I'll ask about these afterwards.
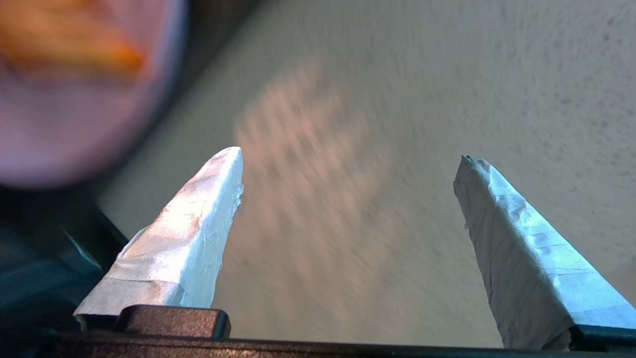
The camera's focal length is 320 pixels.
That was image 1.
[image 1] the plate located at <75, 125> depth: 17 cm
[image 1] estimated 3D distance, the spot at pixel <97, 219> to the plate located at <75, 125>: 12 cm
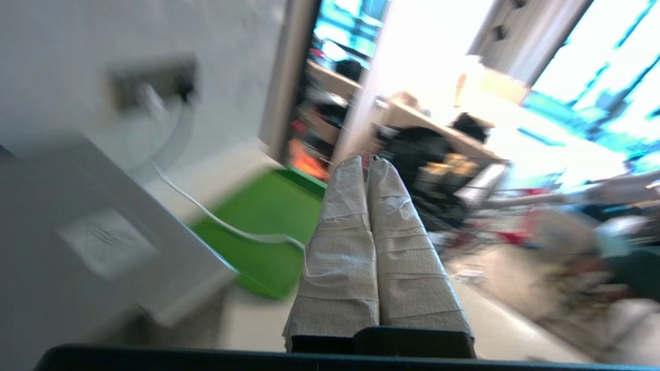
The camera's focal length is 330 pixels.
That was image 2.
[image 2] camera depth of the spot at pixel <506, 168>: 138 cm
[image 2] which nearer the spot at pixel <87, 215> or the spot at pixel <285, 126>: the spot at pixel <87, 215>
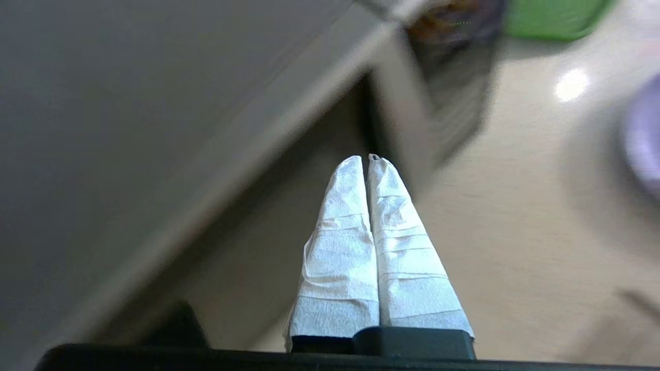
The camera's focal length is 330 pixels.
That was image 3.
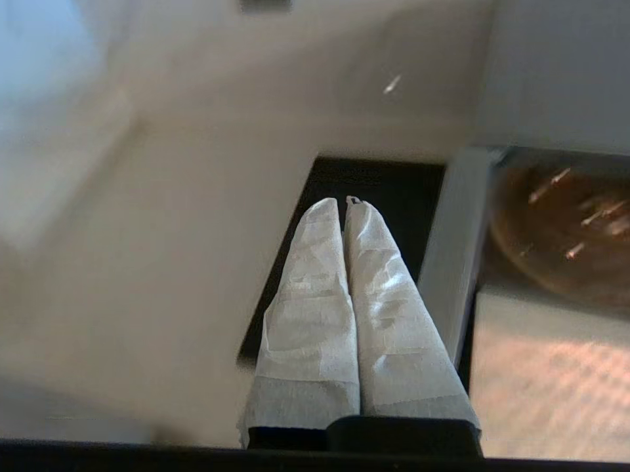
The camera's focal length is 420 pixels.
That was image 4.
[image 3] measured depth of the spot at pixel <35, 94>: 22 cm
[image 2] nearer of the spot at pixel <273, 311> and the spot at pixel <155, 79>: the spot at pixel <155, 79>
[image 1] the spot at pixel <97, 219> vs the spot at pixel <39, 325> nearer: the spot at pixel <39, 325>
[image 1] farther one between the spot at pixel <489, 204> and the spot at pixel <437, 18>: the spot at pixel <437, 18>
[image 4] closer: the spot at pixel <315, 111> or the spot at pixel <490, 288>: the spot at pixel <490, 288>
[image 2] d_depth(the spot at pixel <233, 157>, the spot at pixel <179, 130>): 25 cm
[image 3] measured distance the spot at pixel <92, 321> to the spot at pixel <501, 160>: 41 cm
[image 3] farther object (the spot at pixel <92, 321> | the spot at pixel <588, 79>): the spot at pixel <588, 79>
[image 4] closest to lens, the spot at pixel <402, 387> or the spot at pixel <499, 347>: the spot at pixel <402, 387>
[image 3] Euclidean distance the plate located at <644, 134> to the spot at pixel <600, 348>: 23 cm
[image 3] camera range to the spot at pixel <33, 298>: 17 cm
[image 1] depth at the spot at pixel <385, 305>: 22 cm
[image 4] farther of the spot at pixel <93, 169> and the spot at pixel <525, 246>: the spot at pixel <93, 169>
